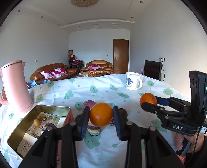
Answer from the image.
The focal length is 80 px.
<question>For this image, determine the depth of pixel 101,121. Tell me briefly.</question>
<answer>Roughly 0.10 meters.</answer>
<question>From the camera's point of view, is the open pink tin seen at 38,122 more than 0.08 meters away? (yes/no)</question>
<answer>yes</answer>
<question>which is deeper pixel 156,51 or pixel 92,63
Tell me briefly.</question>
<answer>Pixel 92,63, I'd say.</answer>
